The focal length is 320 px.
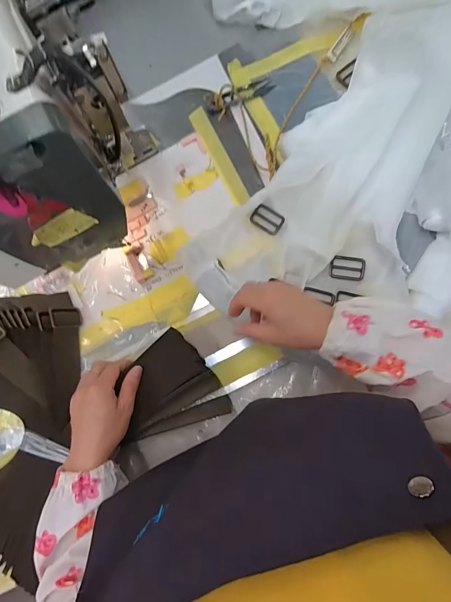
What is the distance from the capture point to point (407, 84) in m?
0.368

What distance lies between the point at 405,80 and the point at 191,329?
37.2 centimetres

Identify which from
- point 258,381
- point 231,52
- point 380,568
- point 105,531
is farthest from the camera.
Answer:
point 231,52

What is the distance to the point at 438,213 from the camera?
402 millimetres

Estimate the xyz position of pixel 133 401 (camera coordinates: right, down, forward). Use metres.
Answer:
(-0.110, 0.121, 0.364)

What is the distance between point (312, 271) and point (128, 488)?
32.9 cm

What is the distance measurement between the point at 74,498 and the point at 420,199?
52.6cm

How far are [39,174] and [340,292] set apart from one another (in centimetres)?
34.9

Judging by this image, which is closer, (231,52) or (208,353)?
(208,353)

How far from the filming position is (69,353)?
1.373 ft

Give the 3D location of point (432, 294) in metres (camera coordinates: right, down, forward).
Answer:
(0.254, -0.005, 0.396)

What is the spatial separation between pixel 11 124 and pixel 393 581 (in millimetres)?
333

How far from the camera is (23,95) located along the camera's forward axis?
0.706 feet

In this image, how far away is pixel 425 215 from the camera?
41.8cm

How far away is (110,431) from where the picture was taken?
1.078 ft

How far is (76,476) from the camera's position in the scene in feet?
0.968

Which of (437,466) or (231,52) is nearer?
(437,466)

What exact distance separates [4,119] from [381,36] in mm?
398

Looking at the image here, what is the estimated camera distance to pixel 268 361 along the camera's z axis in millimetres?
420

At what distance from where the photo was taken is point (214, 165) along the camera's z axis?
473 millimetres

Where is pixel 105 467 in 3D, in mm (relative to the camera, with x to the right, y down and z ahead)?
(-125, 175, 311)

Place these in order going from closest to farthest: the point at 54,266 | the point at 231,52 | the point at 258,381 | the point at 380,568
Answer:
the point at 380,568 < the point at 54,266 < the point at 258,381 < the point at 231,52

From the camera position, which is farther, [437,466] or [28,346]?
[28,346]
